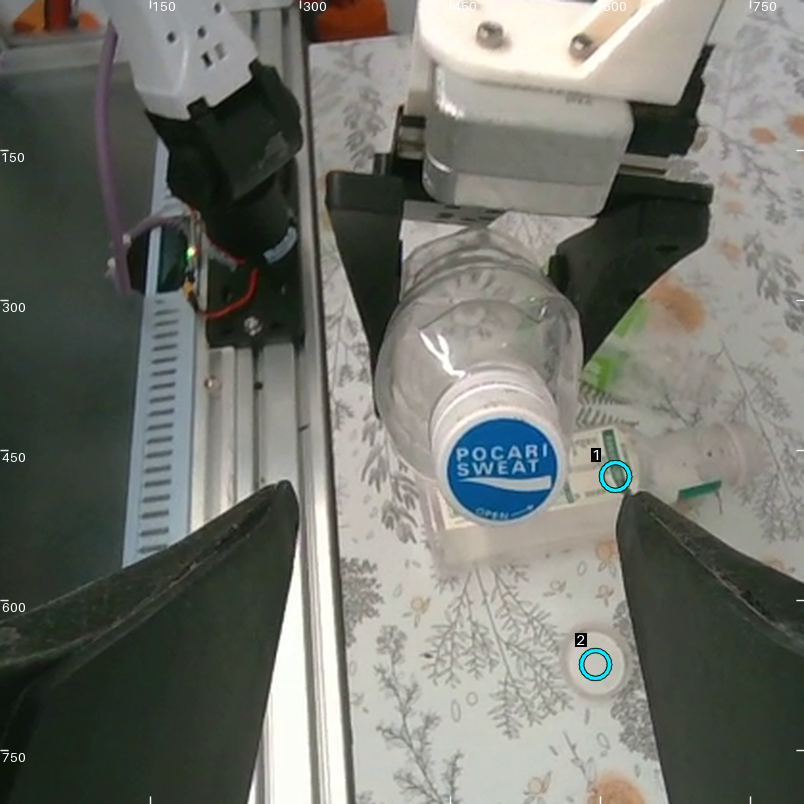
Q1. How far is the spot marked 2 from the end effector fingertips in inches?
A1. 12.5 inches.

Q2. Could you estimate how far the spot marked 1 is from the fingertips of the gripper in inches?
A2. 11.6 inches.

